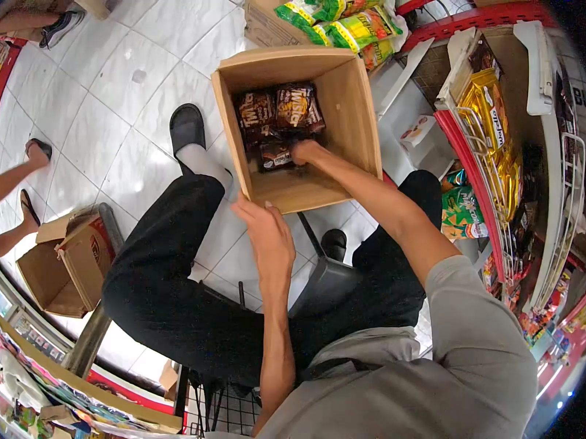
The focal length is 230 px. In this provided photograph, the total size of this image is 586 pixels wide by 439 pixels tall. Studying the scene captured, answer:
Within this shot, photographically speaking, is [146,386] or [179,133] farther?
[146,386]

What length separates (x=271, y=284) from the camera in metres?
0.356

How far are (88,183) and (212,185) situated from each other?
0.598m

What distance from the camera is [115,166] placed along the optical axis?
2.147ft

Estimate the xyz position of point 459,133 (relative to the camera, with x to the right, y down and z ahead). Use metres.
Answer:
(0.296, -0.147, 0.294)

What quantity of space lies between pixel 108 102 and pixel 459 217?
1.436 m

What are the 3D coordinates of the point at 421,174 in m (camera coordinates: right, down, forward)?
(0.371, -0.128, 0.560)

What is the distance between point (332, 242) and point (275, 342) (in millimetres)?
631

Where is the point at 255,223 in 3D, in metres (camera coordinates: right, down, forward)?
(-0.065, 0.006, 0.386)

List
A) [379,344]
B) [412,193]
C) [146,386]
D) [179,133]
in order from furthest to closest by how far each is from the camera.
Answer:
[146,386] → [179,133] → [412,193] → [379,344]

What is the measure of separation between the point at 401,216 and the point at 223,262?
0.761m

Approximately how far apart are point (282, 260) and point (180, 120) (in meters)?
0.605

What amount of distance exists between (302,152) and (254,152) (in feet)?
0.906

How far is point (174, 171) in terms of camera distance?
70.4cm

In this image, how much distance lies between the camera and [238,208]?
1.285 feet

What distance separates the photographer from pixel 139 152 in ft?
2.170

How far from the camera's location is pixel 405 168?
0.711 metres

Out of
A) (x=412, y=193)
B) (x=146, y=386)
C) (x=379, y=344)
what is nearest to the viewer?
(x=379, y=344)

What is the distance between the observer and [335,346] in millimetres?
426

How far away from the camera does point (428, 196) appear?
1.772 feet

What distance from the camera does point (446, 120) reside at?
29.0 centimetres

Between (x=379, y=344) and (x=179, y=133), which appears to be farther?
(x=179, y=133)
